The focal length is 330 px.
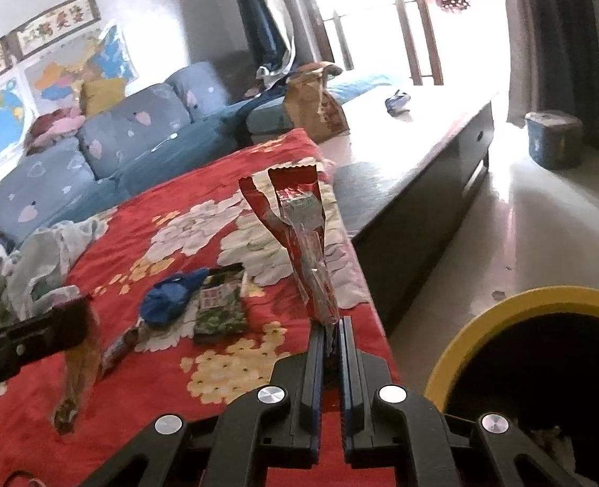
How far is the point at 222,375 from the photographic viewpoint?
0.24 metres

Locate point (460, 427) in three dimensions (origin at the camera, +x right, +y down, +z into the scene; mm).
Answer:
(39, 46, 65)

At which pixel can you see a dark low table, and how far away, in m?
(412, 182), 0.725 m

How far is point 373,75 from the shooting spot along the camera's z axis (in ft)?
6.31

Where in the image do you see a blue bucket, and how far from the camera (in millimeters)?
(553, 139), 1191 millimeters

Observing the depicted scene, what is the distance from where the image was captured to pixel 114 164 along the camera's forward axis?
2.28 metres

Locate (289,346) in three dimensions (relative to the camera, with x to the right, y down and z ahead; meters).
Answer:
(-0.008, 0.078, 0.239)

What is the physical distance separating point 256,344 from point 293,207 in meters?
0.16

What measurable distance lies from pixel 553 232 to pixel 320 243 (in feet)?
4.16

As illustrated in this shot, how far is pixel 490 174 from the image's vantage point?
1.42 m

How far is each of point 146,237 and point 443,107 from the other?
3.755ft

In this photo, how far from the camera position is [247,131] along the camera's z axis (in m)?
2.18

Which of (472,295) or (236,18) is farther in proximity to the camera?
(236,18)

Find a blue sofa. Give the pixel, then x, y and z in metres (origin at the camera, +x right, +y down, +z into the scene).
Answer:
(114, 145), at (-1.502, -0.794, 2.261)

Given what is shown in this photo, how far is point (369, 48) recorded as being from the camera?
2.34m

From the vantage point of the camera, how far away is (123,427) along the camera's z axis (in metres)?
0.21

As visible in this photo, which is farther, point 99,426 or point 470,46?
point 470,46

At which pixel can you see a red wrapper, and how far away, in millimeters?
(305, 235), 128 millimeters

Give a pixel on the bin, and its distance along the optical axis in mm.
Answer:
[566,299], 239 mm

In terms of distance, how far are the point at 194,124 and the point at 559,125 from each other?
2508 millimetres

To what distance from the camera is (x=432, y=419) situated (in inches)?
2.52

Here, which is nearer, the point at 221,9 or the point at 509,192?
the point at 509,192
